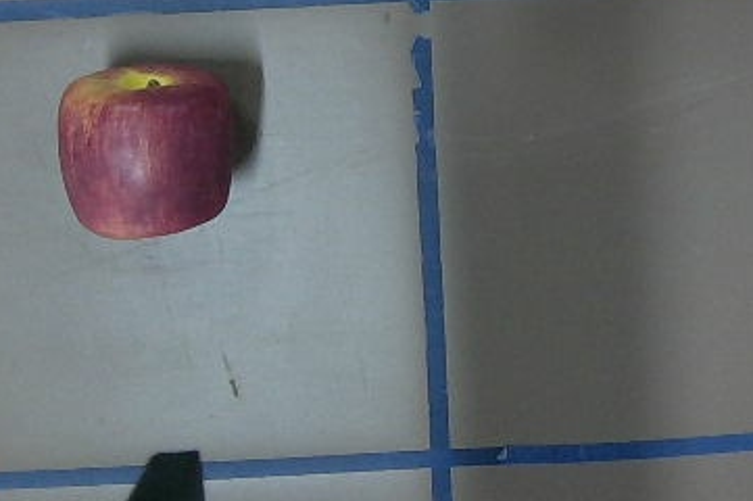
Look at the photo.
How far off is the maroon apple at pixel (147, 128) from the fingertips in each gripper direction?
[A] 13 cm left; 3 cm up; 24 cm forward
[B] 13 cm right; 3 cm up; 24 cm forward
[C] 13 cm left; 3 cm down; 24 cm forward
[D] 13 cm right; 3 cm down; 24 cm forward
[A] 13 cm left; 3 cm up; 24 cm forward
